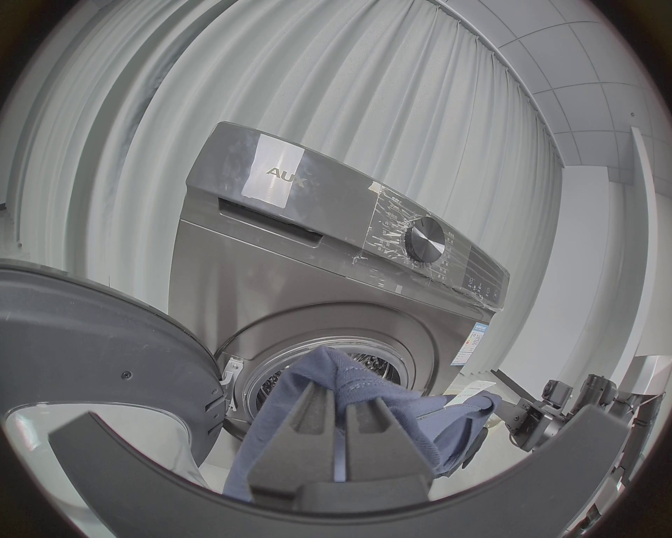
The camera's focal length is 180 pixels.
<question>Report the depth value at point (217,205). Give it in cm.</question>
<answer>~16.8 cm</answer>
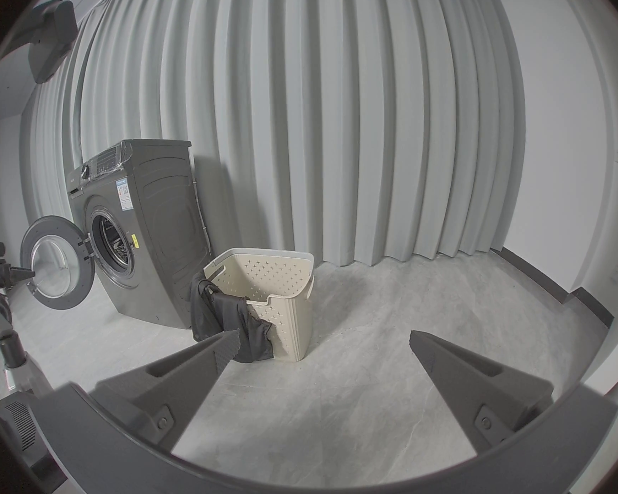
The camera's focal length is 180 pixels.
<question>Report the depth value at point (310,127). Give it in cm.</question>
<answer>~84.4 cm</answer>
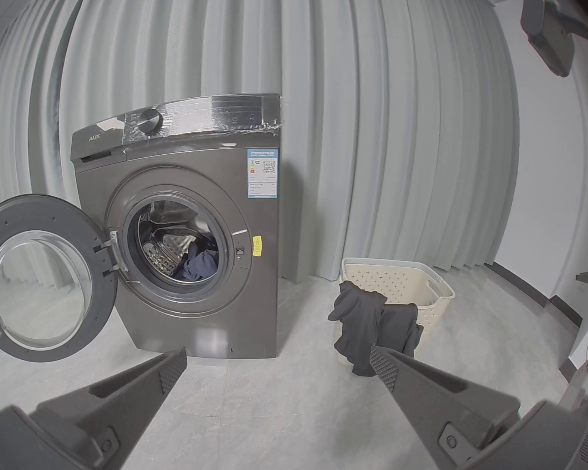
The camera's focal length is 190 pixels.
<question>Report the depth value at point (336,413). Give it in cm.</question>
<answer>~45.5 cm</answer>
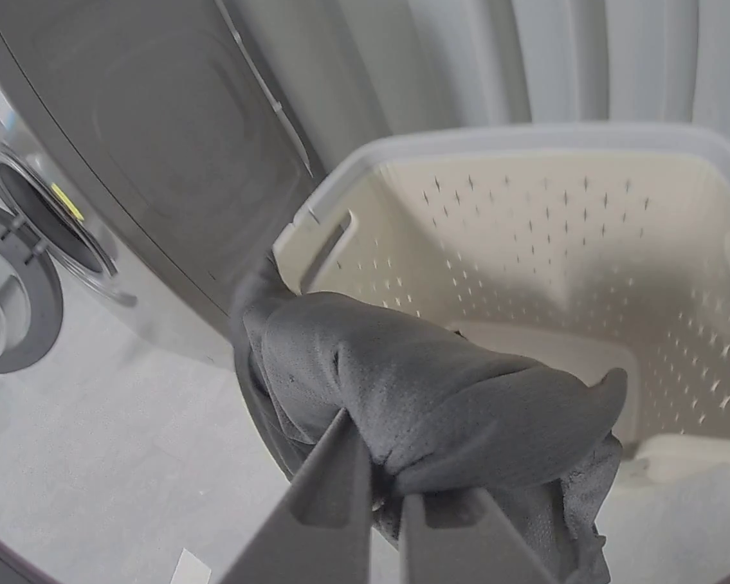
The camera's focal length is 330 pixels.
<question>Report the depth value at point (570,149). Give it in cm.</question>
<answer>~25.4 cm</answer>
